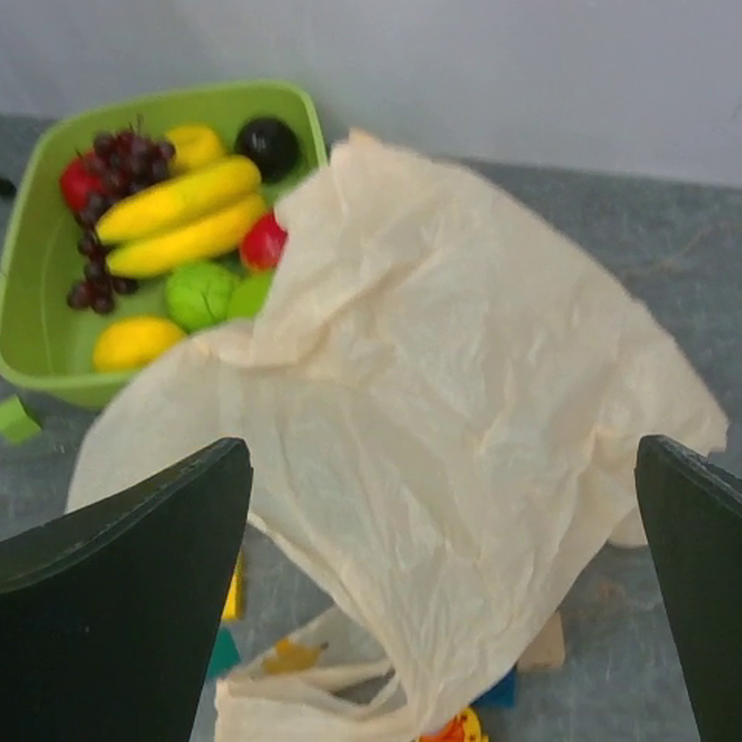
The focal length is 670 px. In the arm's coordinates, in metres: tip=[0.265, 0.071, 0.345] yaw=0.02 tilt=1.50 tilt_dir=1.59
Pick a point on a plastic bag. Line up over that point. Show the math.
Plastic bag: at (444, 382)
Going straight down, the gripper lands at: (472, 676)
Error right in the picture: about -0.009 m
Error up in the picture: about 0.127 m
Picture right, in the arm's axes = (cos(yaw), sin(yaw)) = (cos(0.02), sin(0.02)) = (1.000, 0.020)
Picture up, in the arm's axes = (-sin(yaw), cos(yaw)) = (-0.020, 1.000)
Move = error right * picture right + error up * picture up = -0.009 * (1.000, 0.020) + 0.127 * (-0.020, 1.000) = (-0.012, 0.127) m
Target = tip + move = (0.265, 0.071) + (-0.012, 0.127) = (0.253, 0.198) m
Distance to move = sqrt((-0.012)^2 + 0.127^2) = 0.128 m
Lined up already (within 0.02 m)? 0.128 >= 0.02, so no
